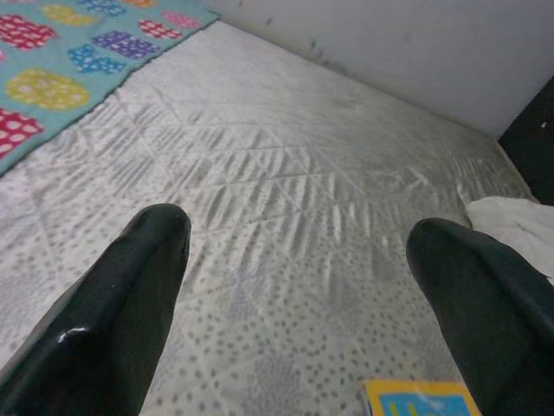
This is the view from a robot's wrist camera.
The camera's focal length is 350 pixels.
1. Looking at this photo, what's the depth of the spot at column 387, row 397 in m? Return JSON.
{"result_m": 0.44}
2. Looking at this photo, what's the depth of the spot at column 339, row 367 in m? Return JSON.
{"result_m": 0.45}
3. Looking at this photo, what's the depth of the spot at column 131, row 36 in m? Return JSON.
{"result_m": 0.95}
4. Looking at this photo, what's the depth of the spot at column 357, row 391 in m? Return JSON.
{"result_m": 0.44}
